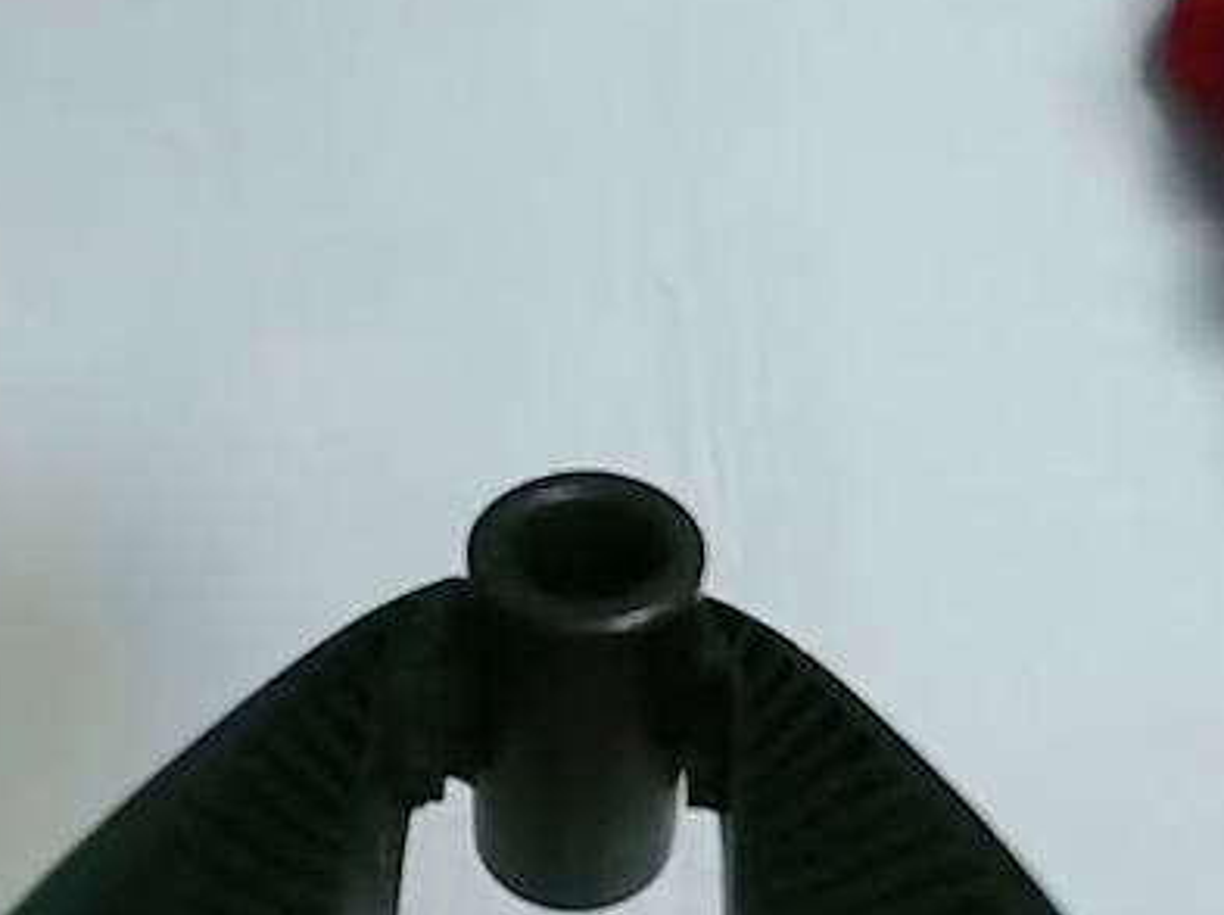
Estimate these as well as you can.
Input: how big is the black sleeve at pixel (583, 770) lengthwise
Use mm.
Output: 38 millimetres
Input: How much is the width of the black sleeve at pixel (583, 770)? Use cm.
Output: 2.0 centimetres
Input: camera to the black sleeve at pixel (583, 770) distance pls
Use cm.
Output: 11.4 centimetres
